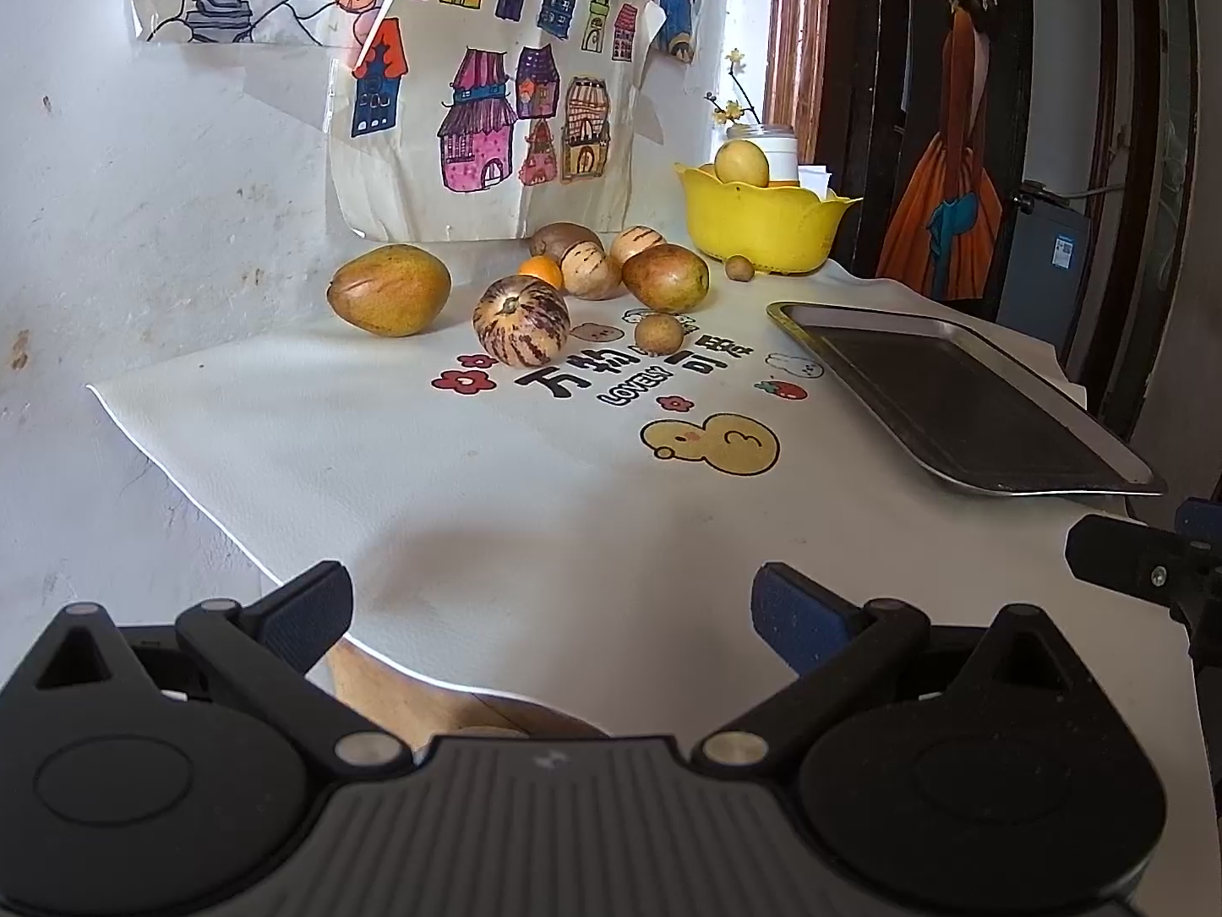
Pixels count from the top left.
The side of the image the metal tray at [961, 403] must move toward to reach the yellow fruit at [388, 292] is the left.
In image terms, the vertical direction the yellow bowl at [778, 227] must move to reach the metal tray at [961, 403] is down.
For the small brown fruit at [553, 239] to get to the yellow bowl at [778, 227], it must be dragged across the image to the right.
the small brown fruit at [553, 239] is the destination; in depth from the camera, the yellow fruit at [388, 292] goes farther
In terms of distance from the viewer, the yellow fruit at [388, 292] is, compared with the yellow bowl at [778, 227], closer.
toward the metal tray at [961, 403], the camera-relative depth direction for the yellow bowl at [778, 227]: closer
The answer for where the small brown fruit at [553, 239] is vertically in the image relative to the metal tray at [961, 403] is up.
